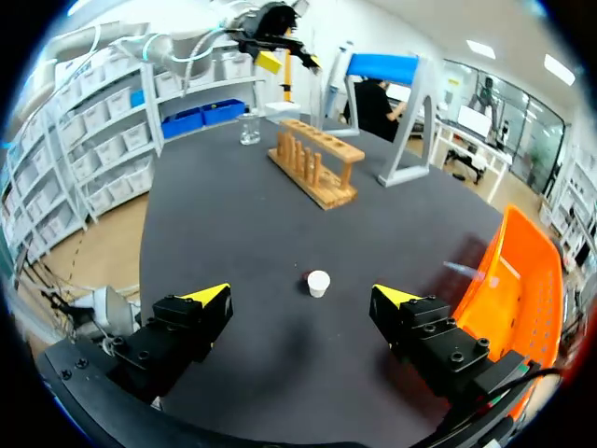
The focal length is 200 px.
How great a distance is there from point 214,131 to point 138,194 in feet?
5.458

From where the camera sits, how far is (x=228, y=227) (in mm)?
276

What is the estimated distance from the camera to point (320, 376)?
13.3cm

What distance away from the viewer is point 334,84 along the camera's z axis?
1.337 ft

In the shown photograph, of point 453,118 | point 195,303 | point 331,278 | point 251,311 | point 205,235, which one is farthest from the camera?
point 453,118

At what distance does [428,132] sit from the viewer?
1.080ft

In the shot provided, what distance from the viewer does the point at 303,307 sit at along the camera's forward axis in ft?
0.619

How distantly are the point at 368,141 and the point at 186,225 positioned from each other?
540 millimetres

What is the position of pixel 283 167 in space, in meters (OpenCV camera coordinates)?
(-0.040, -0.104, 0.396)

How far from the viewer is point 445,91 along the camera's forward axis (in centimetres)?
347.4

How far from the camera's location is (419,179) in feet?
1.271

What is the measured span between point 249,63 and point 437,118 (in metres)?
1.845

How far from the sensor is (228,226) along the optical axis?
0.909 ft

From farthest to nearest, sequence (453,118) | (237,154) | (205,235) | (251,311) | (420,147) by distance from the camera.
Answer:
(453,118) → (420,147) → (237,154) → (205,235) → (251,311)

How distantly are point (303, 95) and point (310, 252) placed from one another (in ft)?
9.085

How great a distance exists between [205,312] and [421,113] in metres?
2.037

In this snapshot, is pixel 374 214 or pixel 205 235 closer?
pixel 205 235

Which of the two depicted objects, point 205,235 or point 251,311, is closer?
point 251,311

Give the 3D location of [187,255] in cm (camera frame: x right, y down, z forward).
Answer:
(-15.9, 5.1, 23.4)

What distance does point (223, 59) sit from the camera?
1.258m

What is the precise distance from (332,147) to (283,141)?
0.458 feet

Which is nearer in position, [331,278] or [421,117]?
[331,278]

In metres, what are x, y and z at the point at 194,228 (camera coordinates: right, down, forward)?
(-0.168, 0.016, 0.273)
